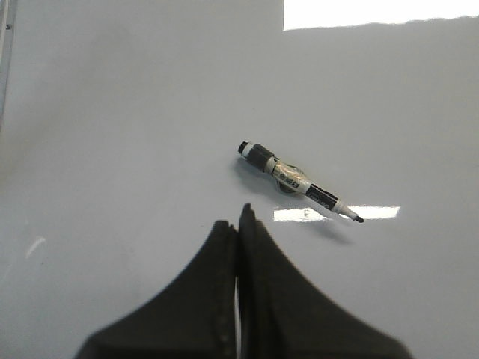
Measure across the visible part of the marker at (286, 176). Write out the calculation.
True size ≈ 13.6 cm
Opposite edges: (239, 146), (358, 221)
Apparent size = √((358 - 239)² + (221 - 146)²) = 141 px
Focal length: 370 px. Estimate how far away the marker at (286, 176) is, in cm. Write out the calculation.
Distance = focal length × true size / apparent size = 370 × 13.6 / 141 = 35.7 cm
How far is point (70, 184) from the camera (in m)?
0.387
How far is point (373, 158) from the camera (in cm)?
38.5
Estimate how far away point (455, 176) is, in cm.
37.8
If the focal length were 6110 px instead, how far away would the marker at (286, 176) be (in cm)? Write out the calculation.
Distance = focal length × true size / apparent size = 6110 × 13.6 / 141 = 589.3 cm
